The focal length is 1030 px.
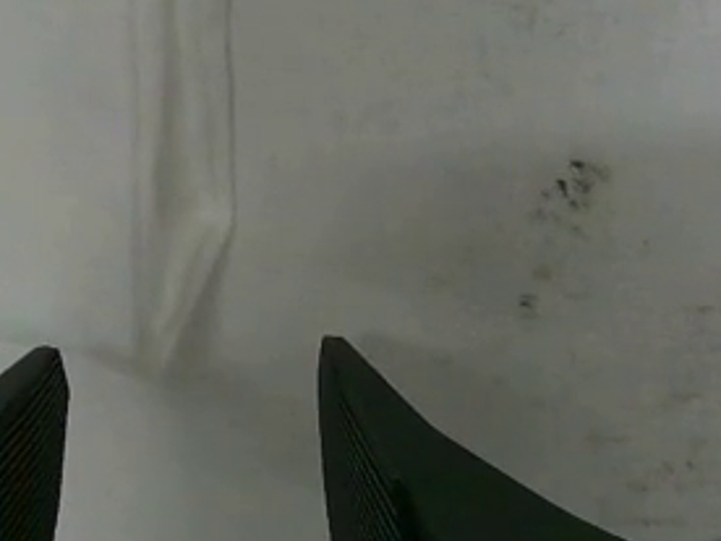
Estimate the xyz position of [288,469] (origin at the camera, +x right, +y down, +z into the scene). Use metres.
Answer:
(-0.012, 0.033, 0.174)

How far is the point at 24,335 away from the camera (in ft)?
0.623

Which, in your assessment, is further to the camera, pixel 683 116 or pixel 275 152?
pixel 275 152

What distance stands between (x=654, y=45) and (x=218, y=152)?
0.069 m

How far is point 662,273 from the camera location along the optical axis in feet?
0.483

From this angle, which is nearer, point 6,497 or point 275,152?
point 6,497

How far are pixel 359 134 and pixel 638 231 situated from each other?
0.043 m

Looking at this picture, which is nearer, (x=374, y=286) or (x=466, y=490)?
(x=466, y=490)

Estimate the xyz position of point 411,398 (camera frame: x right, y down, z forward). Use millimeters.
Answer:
(8, 20, 164)

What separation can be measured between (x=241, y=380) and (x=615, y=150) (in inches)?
2.79

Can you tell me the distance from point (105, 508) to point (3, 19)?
92 millimetres

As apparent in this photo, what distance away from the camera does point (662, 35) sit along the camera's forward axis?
0.464ft

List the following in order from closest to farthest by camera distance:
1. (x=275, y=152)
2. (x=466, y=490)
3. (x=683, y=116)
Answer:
1. (x=466, y=490)
2. (x=683, y=116)
3. (x=275, y=152)

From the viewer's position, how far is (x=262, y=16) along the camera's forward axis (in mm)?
161

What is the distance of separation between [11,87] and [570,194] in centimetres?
10.1

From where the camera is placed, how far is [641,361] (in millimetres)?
151

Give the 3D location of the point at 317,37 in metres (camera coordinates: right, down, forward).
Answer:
(-0.007, -0.036, 0.159)

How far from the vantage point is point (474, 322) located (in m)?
0.158

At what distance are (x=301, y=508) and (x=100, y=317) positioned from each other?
1.93 inches

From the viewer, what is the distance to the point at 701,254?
0.475 feet

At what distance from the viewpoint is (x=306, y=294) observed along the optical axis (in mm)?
167

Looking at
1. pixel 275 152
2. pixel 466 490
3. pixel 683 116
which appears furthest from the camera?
pixel 275 152

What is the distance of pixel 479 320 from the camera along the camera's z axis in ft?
0.517
